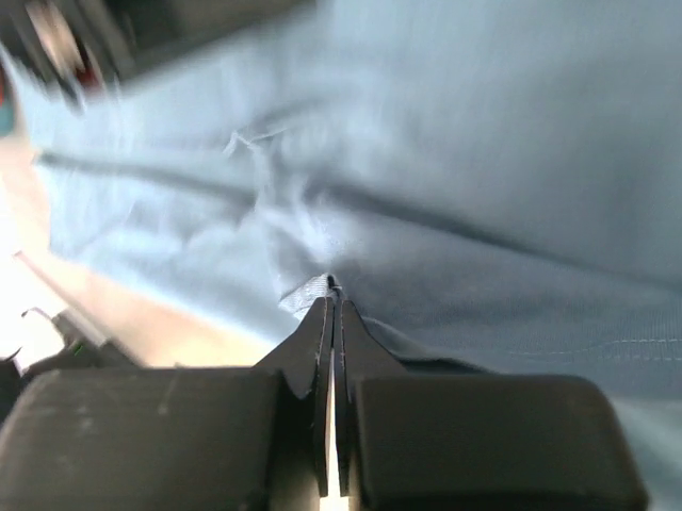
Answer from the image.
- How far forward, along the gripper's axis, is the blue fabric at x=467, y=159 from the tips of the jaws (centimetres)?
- 4 centimetres
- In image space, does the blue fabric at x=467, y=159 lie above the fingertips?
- yes
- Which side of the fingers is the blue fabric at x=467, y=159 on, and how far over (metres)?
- right: 0.05 metres
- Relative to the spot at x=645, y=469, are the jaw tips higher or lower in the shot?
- higher
